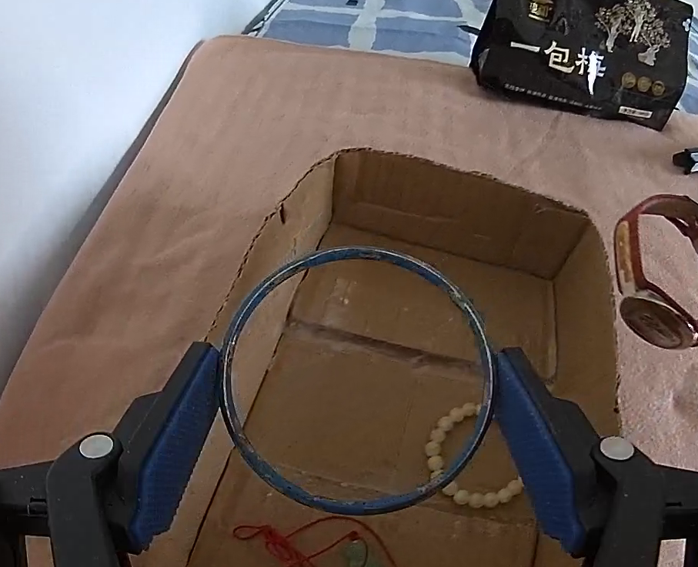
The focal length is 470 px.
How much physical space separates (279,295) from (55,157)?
0.609 ft

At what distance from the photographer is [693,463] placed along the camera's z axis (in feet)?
0.707

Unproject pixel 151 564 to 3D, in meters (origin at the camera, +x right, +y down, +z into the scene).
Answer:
(-0.075, 0.110, 0.148)

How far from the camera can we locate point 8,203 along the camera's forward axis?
232 mm

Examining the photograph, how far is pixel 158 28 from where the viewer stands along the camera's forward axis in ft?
1.176

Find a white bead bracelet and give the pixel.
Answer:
(455,445)

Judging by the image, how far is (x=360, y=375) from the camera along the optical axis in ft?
0.806

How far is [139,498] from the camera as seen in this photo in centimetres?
6.8

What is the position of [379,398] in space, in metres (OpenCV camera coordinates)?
(0.015, 0.059, 0.238)

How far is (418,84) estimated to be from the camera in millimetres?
434

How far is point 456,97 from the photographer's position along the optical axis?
1.401ft

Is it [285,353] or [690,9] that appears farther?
[690,9]

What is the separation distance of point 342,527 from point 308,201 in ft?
0.560

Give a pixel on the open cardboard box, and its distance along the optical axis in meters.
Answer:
(451, 199), 0.274 meters

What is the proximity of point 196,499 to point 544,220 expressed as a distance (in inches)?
9.29

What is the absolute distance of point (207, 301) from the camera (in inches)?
10.72

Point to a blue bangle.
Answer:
(266, 288)

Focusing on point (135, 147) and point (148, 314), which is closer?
point (148, 314)

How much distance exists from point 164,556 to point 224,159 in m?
0.284

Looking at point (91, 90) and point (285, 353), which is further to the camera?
point (91, 90)
